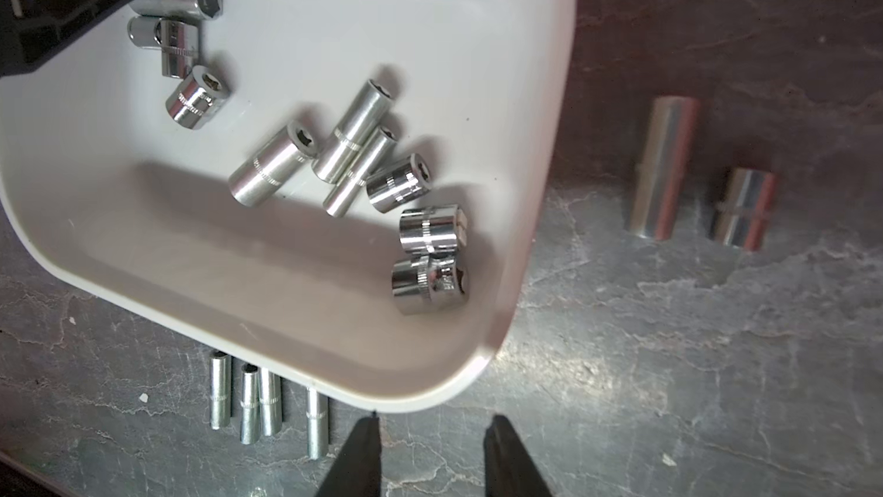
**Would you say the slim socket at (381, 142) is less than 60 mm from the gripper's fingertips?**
no

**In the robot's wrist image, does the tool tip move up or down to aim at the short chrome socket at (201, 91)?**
up

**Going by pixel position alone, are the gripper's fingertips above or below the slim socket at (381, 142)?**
below

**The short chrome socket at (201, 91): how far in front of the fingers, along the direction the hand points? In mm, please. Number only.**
148

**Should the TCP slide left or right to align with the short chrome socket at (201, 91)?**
left

